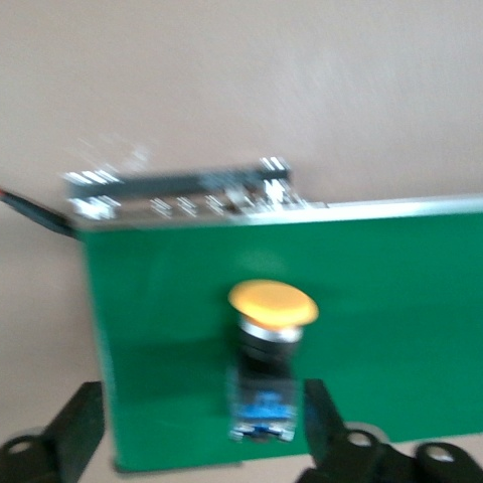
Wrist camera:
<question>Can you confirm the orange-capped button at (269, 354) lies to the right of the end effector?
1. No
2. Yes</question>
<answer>2.</answer>
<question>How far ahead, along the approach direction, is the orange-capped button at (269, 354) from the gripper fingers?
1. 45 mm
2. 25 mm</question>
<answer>1.</answer>
